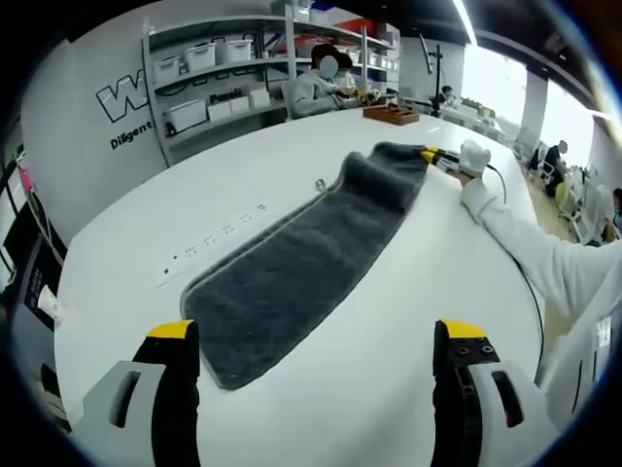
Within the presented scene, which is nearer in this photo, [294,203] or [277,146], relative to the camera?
[294,203]

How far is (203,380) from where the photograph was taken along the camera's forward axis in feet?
0.556

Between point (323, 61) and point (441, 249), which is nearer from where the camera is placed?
point (441, 249)

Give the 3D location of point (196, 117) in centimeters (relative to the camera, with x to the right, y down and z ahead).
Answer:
(-119.2, -117.1, 158.5)

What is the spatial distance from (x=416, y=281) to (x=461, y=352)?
0.697 ft

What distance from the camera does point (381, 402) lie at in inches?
6.03

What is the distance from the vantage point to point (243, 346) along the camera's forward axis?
0.663ft

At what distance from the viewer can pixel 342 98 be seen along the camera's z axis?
3.871ft

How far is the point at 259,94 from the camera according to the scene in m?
1.940

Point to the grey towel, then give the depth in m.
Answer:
(301,263), 0.290 m

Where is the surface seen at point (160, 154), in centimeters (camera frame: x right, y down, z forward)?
(-174.0, -89.3, 171.6)

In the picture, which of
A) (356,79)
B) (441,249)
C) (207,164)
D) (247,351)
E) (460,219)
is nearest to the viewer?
(247,351)

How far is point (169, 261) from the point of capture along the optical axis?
1.016ft

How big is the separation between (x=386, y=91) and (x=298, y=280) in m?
4.602

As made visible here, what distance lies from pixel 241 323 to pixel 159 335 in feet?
0.511

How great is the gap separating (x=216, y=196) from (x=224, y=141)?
2238 millimetres

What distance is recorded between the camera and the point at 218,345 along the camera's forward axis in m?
0.200

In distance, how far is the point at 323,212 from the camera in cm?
37.0
